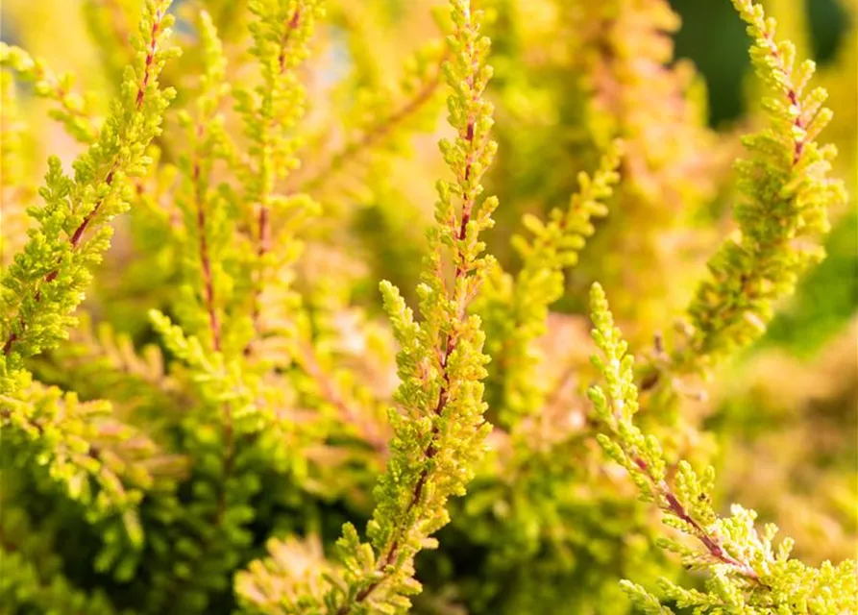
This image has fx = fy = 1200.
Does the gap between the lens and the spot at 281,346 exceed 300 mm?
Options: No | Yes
No
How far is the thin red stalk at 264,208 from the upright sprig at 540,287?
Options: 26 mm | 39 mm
39 mm
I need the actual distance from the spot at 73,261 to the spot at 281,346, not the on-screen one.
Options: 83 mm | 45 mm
45 mm
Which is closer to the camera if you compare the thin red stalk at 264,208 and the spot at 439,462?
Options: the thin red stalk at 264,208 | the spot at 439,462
the spot at 439,462
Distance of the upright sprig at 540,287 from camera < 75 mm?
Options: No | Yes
No
